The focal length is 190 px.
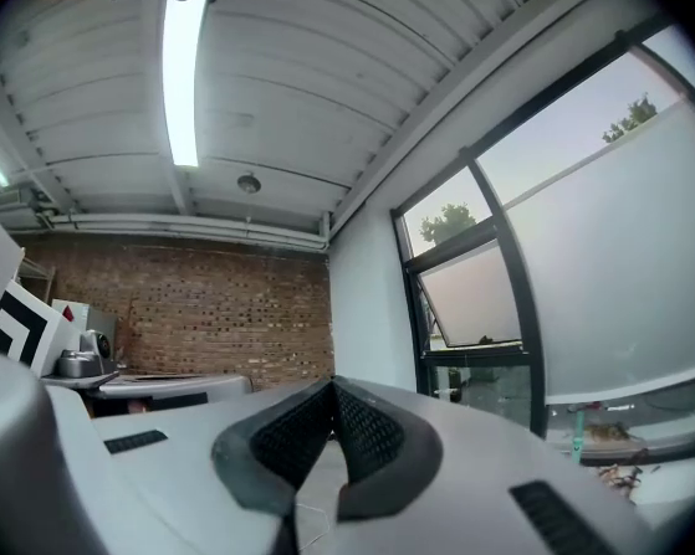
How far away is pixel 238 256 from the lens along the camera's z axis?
6.965 ft

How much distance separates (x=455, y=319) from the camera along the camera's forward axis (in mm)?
1548

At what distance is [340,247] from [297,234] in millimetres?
578

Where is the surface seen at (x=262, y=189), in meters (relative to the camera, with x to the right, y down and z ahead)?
(-0.917, -0.981, 1.858)

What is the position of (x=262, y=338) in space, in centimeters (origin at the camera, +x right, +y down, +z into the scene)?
(-96.4, 69.9, 197.5)

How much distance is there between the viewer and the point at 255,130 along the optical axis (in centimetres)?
121.5

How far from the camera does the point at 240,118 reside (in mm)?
1079

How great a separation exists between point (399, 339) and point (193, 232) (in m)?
2.403

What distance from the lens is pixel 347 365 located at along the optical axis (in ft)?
6.551

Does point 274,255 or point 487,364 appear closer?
point 487,364

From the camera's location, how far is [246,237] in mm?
2031

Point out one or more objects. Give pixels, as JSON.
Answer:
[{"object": "screen", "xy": [635, 273]}]

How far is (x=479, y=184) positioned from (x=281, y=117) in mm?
1535

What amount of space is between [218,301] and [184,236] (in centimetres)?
89.5

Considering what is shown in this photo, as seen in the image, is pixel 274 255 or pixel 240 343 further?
pixel 274 255

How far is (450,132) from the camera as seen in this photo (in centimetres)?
111.5

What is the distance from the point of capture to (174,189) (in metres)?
1.322
